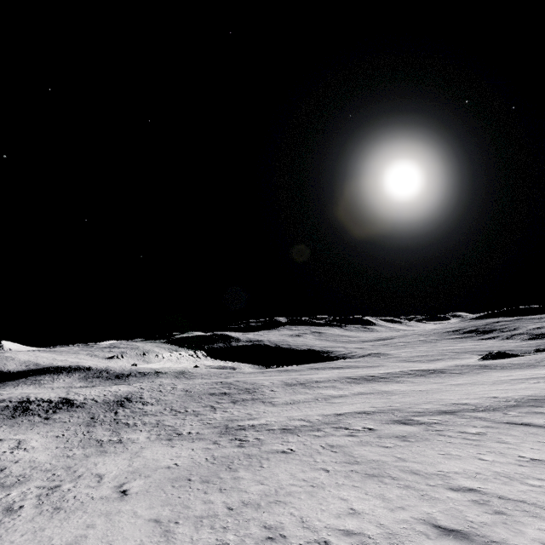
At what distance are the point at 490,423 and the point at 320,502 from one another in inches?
505

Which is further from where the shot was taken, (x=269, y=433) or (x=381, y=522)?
(x=269, y=433)

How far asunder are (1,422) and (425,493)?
160 feet

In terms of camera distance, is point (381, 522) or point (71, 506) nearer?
point (381, 522)

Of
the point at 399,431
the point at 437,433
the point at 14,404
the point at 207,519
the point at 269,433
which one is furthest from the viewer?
the point at 14,404

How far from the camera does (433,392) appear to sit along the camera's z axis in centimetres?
3044

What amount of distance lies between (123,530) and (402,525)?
8.96m

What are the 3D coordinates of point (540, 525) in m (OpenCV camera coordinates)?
(6.85, 6.48, 6.97)

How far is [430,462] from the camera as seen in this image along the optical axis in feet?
37.9

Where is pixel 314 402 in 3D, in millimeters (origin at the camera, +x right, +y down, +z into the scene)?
(5172, 15935, 33438)

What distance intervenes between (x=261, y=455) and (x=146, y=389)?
141 feet

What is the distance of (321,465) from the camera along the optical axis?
12.8 metres

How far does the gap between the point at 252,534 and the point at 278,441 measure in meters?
10.4

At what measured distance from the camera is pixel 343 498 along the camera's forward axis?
948 centimetres

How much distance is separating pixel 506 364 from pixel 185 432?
55.3 m

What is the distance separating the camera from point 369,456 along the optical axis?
1312 cm

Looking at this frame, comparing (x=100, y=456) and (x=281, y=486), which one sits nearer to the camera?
(x=281, y=486)

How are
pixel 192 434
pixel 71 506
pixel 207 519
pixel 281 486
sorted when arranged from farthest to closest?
pixel 192 434, pixel 71 506, pixel 281 486, pixel 207 519

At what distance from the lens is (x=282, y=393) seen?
42062 millimetres

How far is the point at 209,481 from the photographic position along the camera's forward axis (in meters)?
12.7

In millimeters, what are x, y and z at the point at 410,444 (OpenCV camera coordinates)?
(7173, 8894, 14125)

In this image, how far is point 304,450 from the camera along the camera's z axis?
1526 centimetres

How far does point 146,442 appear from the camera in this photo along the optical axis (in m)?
23.7
